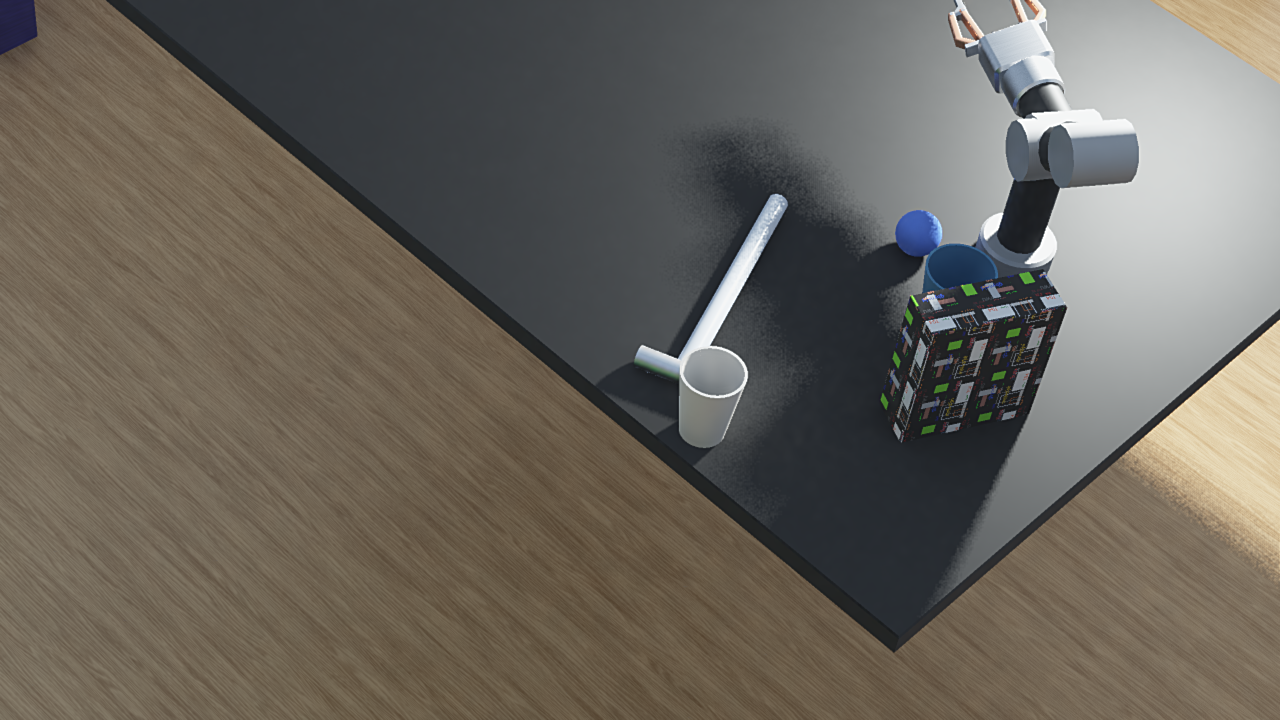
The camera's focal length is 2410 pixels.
1. Calculate the distance from the box at (971,354) to the ball at (918,233). (Unit: feet) Spell it out.
One foot.
2. I want to know how far the box at (971,354) is from the camera. (Unit: feet) Spell it out.
Nine feet.
3. Which one's further back, the cup at (709,394) or the surface at (1097,580)?
The surface at (1097,580).
